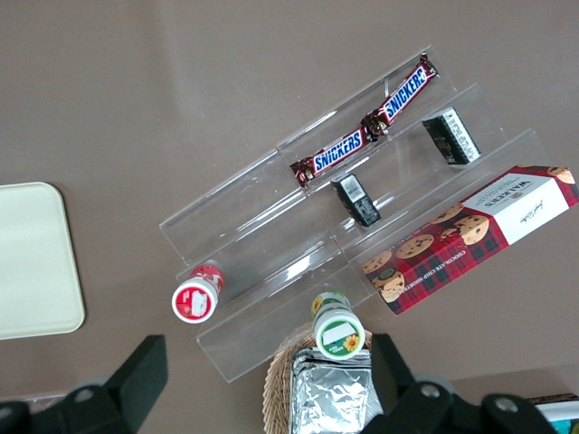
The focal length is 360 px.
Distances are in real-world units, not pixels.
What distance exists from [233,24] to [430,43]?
30.6cm

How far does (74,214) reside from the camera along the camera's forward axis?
0.586m

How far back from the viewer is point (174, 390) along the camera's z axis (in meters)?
0.629

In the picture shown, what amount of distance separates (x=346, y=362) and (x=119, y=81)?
1.836ft

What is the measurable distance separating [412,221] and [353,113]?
19.3 centimetres

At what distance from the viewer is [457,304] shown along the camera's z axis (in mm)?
609

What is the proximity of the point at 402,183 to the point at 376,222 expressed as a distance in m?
0.134

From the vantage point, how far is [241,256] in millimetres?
591

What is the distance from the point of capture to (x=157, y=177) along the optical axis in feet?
1.904

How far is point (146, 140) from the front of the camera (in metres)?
0.575

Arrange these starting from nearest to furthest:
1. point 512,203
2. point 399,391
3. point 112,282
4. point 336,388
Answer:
1. point 399,391
2. point 512,203
3. point 336,388
4. point 112,282

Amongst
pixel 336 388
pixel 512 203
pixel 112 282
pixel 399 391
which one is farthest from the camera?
pixel 112 282

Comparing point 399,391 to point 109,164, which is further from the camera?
point 109,164

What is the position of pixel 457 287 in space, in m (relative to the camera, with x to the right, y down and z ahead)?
(0.272, 0.122, 0.606)

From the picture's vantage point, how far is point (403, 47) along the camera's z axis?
0.565 metres

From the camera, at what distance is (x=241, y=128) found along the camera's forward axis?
57.4cm

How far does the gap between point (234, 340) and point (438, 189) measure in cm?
38.8

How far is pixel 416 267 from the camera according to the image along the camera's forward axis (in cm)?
39.6

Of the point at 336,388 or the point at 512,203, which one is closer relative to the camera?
the point at 512,203

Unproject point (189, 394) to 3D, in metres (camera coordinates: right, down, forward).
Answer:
(-0.184, 0.315, 0.629)

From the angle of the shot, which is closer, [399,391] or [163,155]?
[399,391]

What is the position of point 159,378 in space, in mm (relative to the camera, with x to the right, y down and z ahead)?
(-51, 61, 135)

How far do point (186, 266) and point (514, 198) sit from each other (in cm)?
47.6
